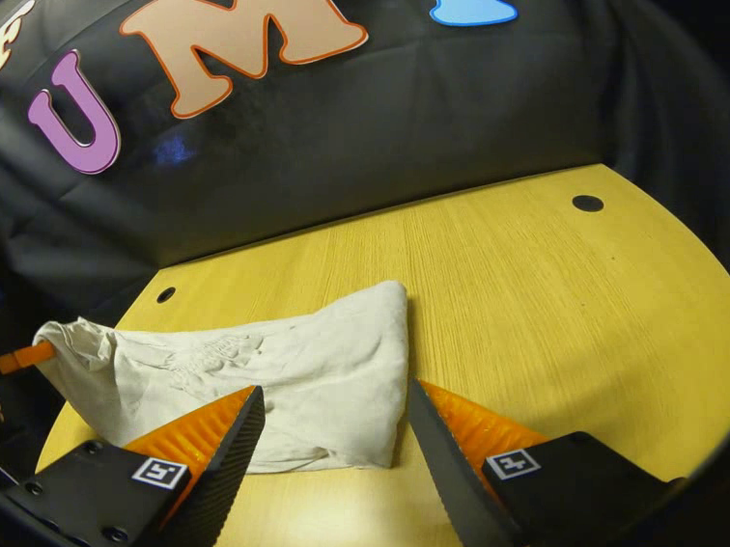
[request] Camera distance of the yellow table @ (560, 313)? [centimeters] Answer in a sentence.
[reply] The yellow table @ (560, 313) lies at roughly 28.3 cm from the camera.
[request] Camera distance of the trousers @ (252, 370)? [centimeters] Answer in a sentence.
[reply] The trousers @ (252, 370) lies at roughly 29.0 cm from the camera.
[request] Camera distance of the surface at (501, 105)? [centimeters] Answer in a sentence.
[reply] The surface at (501, 105) lies at roughly 42.8 cm from the camera.
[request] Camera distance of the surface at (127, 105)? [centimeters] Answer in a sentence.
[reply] The surface at (127, 105) lies at roughly 35.9 cm from the camera.
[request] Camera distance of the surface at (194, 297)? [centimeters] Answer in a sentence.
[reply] The surface at (194, 297) lies at roughly 53.9 cm from the camera.
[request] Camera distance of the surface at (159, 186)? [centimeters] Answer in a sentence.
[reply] The surface at (159, 186) lies at roughly 50.2 cm from the camera.
